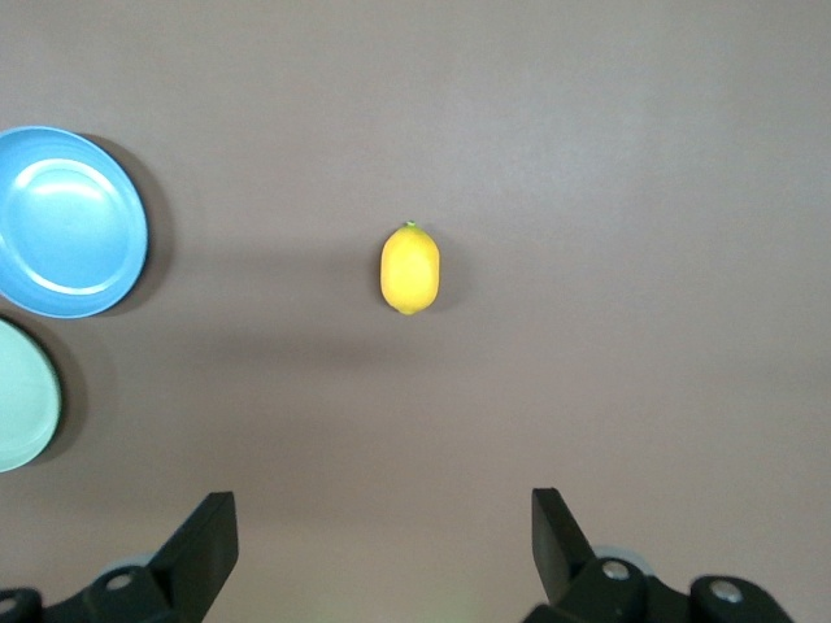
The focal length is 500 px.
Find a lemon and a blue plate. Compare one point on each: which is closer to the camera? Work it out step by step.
Lemon: pixel (410, 252), depth ≈ 48.2 cm
Blue plate: pixel (73, 221), depth ≈ 53.4 cm
Depths: 48.2 < 53.4
Answer: lemon
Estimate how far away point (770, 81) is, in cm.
48.6
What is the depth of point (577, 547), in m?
0.12
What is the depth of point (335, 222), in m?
0.53
